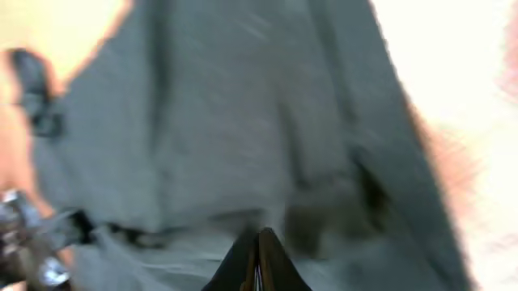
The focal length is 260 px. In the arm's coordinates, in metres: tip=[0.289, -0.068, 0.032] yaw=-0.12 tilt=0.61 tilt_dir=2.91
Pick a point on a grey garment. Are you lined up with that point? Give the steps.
Grey garment: at (235, 105)
Spot straight below the gripper: (306, 191)
Error right in the picture ≈ -0.045 m
Error up in the picture ≈ 0.036 m
Picture right, in the arm's axes = (cos(yaw), sin(yaw)) = (cos(-0.12), sin(-0.12)) = (0.993, -0.120)
Picture up, in the arm's axes = (-sin(yaw), cos(yaw)) = (0.120, 0.993)
Move = error right * picture right + error up * picture up = -0.045 * (0.993, -0.120) + 0.036 * (0.120, 0.993) = (-0.040, 0.041) m
Target = tip + move = (0.289, -0.068) + (-0.040, 0.041) = (0.249, -0.027) m
Length of the move = sqrt((-0.040)^2 + 0.041^2) = 0.057 m
Lined up (within 0.02 m)? 0.057 >= 0.02, so no
